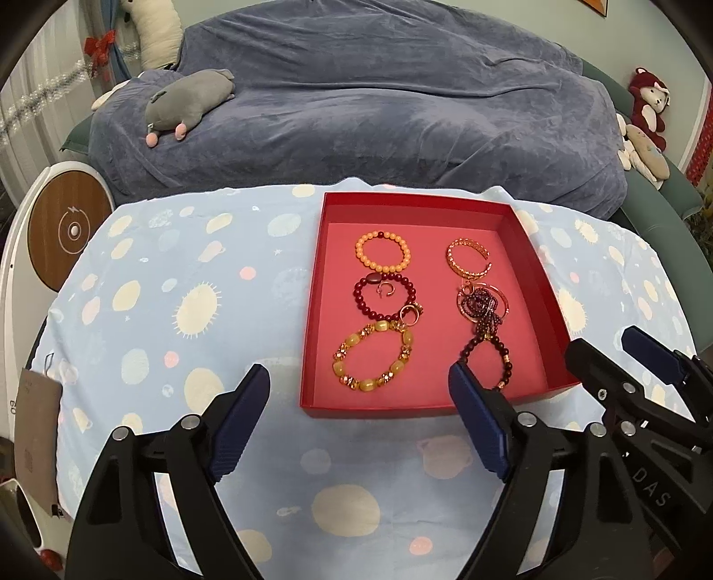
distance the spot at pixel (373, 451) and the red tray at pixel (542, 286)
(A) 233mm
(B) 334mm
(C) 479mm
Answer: (A)
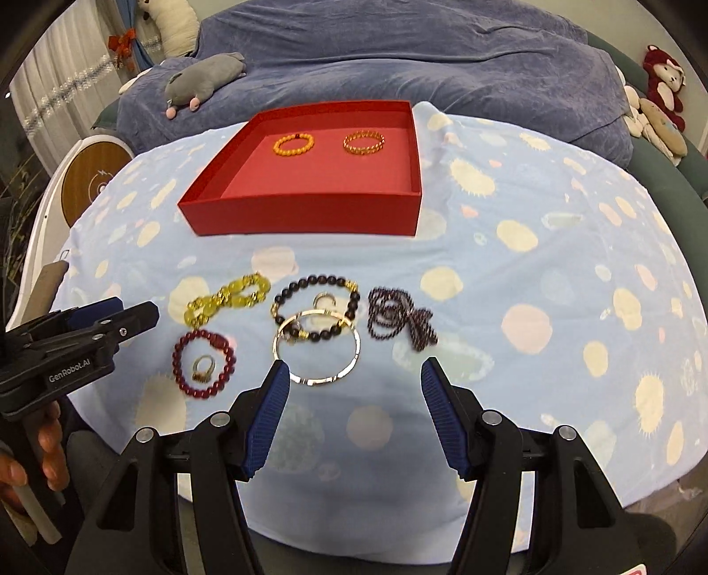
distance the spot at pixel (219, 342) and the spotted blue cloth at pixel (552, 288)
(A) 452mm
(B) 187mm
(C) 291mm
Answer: (C)
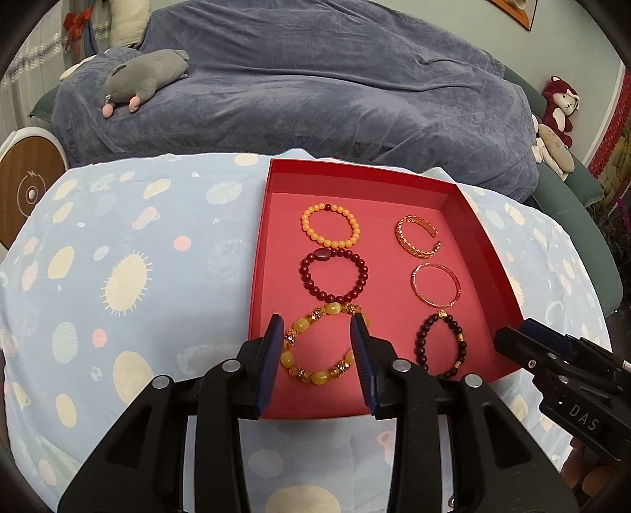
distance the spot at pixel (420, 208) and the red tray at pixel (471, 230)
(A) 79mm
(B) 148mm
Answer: (A)
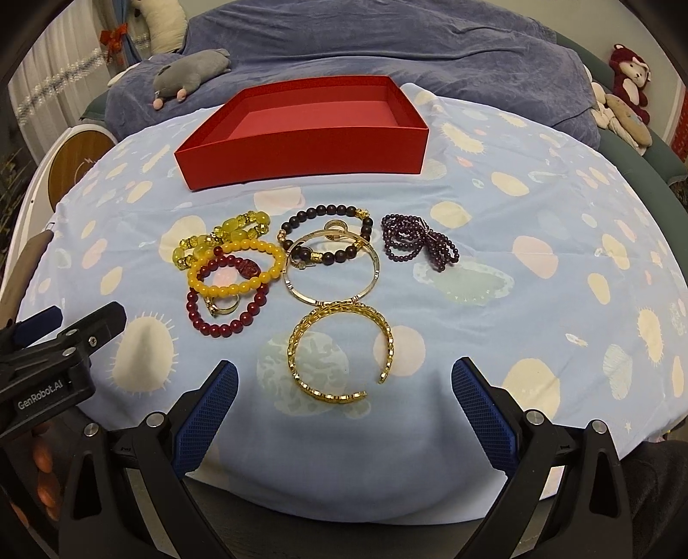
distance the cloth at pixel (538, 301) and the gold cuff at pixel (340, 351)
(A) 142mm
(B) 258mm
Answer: (A)
